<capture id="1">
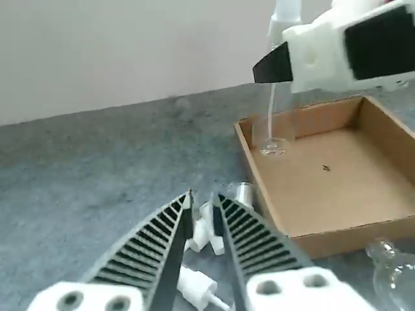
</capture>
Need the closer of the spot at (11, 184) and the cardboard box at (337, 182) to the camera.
the cardboard box at (337, 182)
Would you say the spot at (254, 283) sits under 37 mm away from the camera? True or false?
false
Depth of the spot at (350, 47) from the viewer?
roughly 146 mm
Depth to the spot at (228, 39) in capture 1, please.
roughly 414 mm
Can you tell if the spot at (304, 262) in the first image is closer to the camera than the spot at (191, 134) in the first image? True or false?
true
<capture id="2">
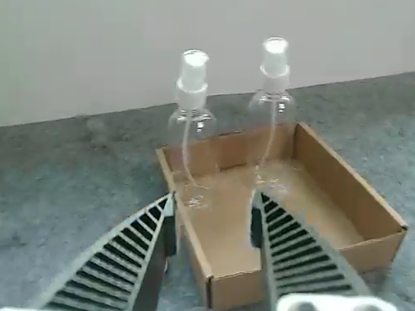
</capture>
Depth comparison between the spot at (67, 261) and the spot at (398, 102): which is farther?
the spot at (398, 102)
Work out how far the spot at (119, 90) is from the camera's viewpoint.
roughly 476 mm
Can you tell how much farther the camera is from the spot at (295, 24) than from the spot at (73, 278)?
roughly 393 mm
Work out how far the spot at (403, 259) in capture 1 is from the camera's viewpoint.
roughly 228 mm
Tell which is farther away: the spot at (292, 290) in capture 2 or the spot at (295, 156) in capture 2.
the spot at (295, 156) in capture 2
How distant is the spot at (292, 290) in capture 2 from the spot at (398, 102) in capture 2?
roughly 482 mm
